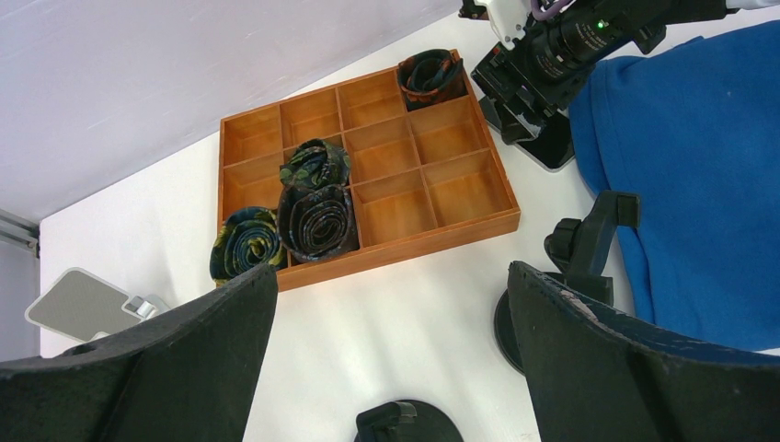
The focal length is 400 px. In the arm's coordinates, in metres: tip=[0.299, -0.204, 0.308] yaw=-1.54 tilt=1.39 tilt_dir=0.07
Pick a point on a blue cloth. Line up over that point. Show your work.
Blue cloth: pixel (675, 112)
Where the gripper would land: (449, 376)
Gap right in the picture ≈ 0.272 m
Gap up in the picture ≈ 0.259 m
Picture right, in the arm's axes = (cos(yaw), sin(yaw)) = (cos(-1.54), sin(-1.54)) = (0.031, -1.000)
Picture up, in the arm's axes = (-sin(yaw), cos(yaw)) = (1.000, 0.031)
Move = gap right × picture right + gap up × picture up = 0.272 × (0.031, -1.000) + 0.259 × (1.000, 0.031) = (0.267, -0.264) m
New position = tip + move = (0.299, -0.204) + (0.267, -0.264) = (0.566, -0.468) m
Length of the move = √(0.267² + (-0.264)²) = 0.375 m
Lined up before the move (within 0.02 m)? 0.375 ≥ 0.02, so no
